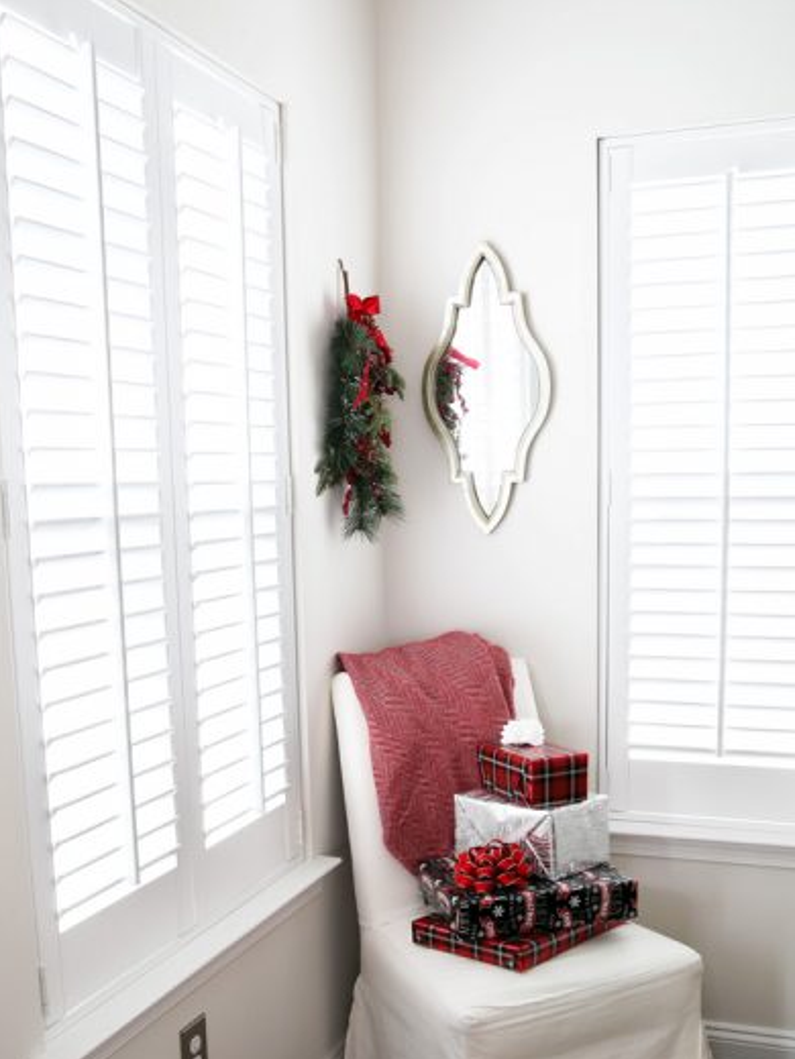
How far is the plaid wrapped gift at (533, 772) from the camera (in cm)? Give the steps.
Edge pixels: (478, 774), (588, 775)
Real span ≈ 22.7 cm
Span in the image = √((588 − 478)² + (775 − 774)²) = 110 px
Focal length ≈ 1180 px
Distance from the camera = focal length × real span / span in the image = 1180 × 22.7 / 110 = 243.5 cm
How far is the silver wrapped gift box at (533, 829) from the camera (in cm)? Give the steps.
Edge pixels: (454, 835), (610, 835)
Real span ≈ 32.0 cm
Span in the image = 610 − 454 = 156 px
Distance from the camera = focal length × real span / span in the image = 1180 × 32.0 / 156 = 242.1 cm
